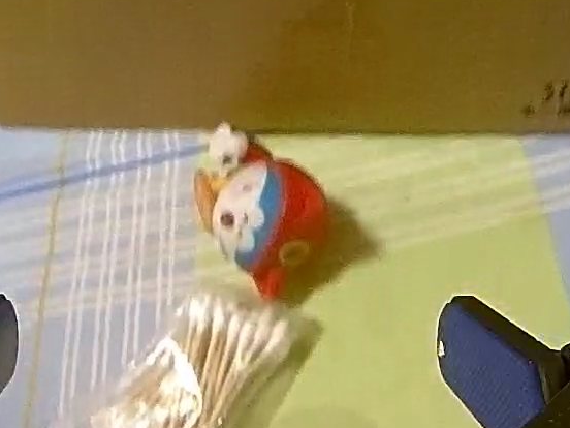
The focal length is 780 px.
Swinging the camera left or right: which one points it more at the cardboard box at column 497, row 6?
right

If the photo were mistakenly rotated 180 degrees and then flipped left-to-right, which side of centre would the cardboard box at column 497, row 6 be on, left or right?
right

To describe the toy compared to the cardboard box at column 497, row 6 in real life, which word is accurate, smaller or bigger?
smaller

